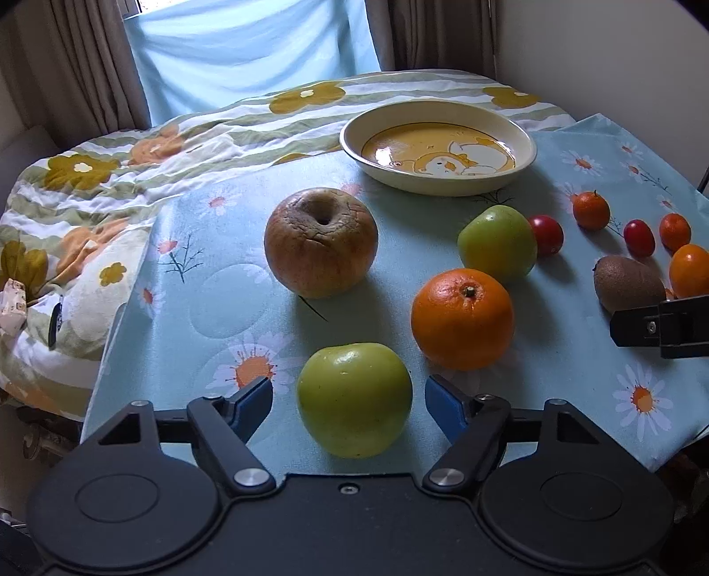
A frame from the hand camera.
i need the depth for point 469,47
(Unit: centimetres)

About 112.1 centimetres

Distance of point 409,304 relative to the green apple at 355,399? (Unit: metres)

About 0.100 metres

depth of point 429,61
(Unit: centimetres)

About 120.6 centimetres

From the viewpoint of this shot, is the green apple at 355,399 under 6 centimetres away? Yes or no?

No

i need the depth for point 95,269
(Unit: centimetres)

About 57.7 centimetres

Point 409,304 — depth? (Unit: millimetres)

About 216 millimetres

